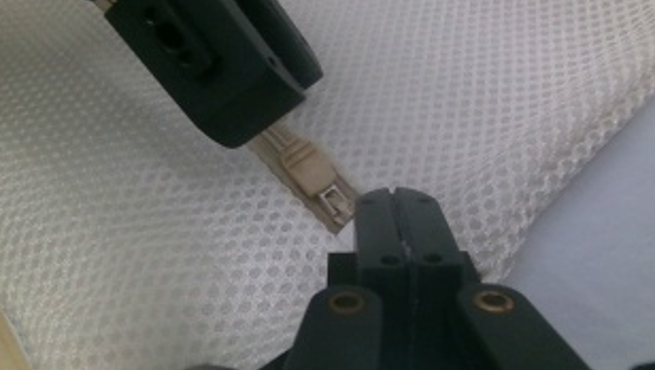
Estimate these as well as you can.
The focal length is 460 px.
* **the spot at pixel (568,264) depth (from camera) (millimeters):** 118
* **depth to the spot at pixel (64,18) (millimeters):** 191
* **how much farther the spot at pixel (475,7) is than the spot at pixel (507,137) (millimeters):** 48
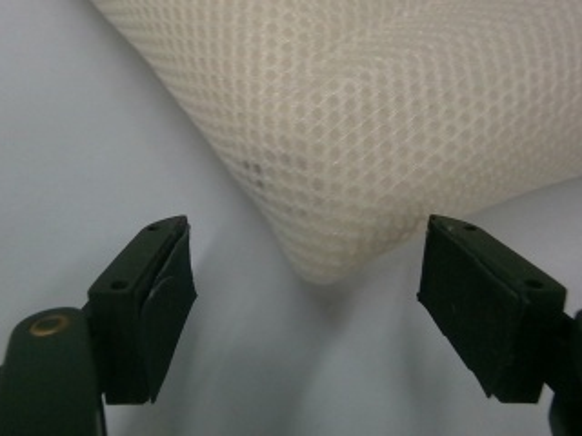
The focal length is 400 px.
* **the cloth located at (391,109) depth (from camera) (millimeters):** 101
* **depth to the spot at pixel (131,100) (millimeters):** 149
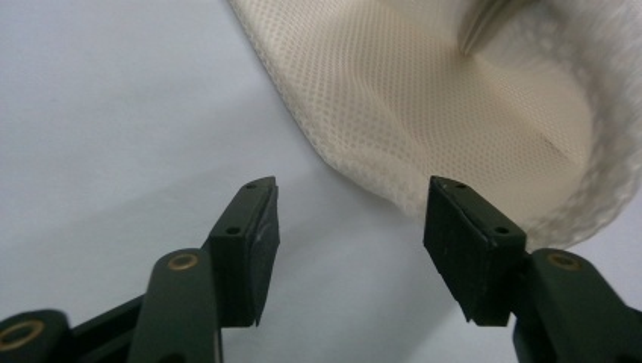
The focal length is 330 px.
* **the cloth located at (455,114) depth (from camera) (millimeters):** 181
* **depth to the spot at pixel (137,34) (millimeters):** 164
